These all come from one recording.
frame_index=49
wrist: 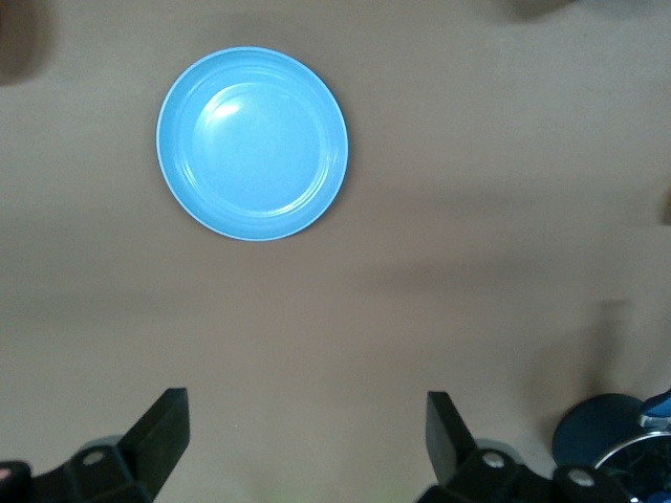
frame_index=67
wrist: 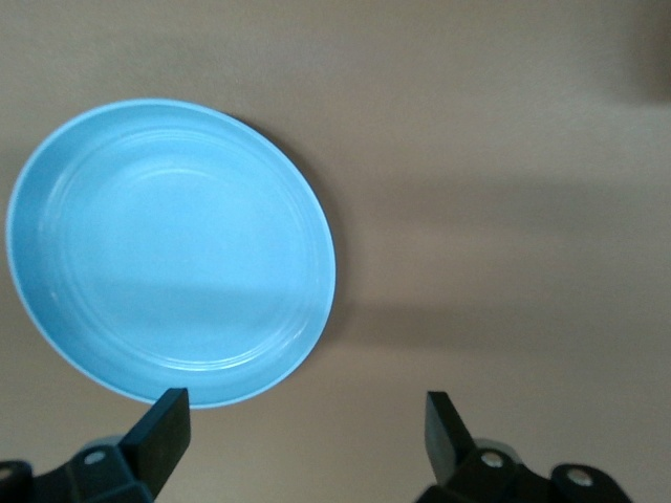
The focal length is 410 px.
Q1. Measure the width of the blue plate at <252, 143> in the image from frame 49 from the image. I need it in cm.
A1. Roughly 20.2 cm.

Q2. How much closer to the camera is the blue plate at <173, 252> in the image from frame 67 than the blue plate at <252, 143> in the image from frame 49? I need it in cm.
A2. 18.2 cm.

